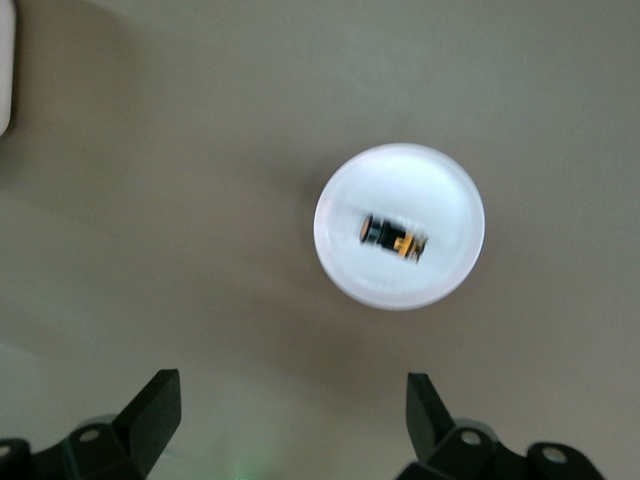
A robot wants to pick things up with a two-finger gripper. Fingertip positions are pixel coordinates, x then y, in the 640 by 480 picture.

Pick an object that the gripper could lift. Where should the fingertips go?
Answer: [[384, 253], [401, 213]]

